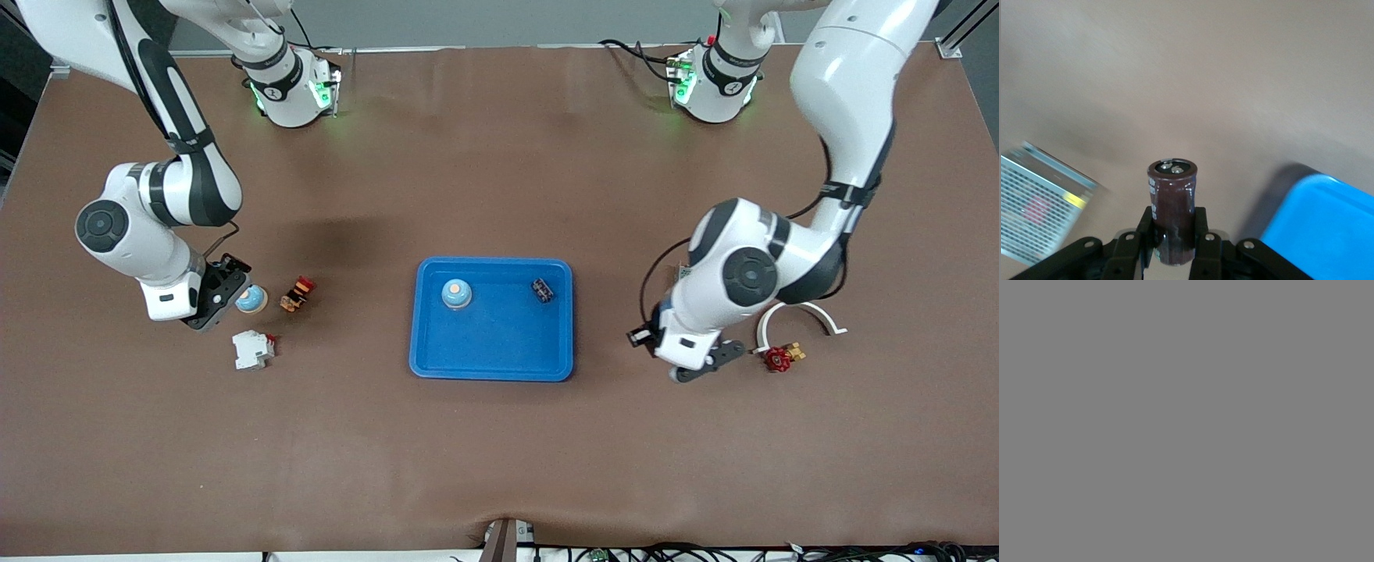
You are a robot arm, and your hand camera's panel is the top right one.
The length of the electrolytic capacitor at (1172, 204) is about 6.7cm.
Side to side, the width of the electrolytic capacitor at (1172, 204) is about 2.6cm.
